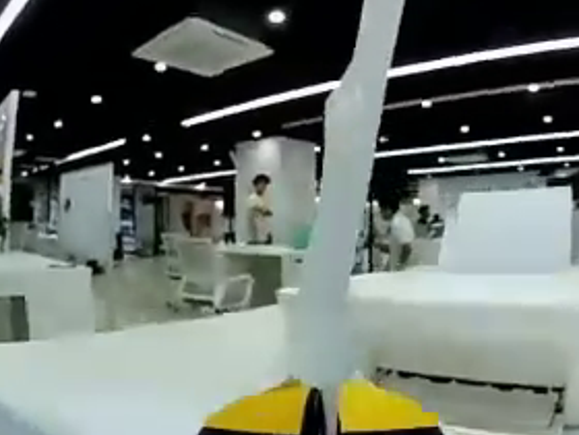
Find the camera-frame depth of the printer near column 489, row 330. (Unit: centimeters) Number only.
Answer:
37.2
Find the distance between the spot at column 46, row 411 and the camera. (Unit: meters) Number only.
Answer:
0.432
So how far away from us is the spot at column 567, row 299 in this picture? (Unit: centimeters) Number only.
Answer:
34.7
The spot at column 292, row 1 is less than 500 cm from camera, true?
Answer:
Yes.
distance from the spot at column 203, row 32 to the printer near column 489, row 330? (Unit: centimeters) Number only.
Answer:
330.6
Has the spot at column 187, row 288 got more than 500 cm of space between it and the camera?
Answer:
No.
